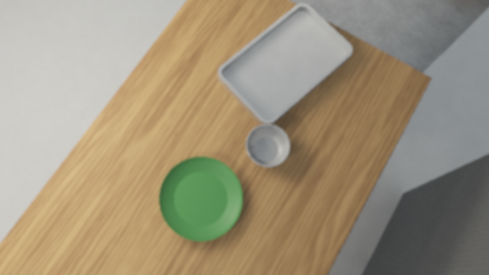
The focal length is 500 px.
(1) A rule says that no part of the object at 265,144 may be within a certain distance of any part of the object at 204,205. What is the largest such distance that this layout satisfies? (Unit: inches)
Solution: 1.9 in
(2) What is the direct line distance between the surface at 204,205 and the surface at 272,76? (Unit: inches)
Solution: 13.7 in
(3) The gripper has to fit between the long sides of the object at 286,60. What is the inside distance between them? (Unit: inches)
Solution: 6.6 in
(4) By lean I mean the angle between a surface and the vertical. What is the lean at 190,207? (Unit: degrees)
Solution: 90°
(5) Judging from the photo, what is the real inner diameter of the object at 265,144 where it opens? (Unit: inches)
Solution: 3.7 in
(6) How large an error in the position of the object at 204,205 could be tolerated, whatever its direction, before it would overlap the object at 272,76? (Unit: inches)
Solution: 5.0 in
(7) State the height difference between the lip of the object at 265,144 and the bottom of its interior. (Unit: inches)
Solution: 1.5 in
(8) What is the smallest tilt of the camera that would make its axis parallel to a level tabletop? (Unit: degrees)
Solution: 74°
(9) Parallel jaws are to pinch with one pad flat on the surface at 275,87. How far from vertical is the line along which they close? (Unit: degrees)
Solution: 0°
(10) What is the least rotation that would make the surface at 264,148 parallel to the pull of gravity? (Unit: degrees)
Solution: 90°
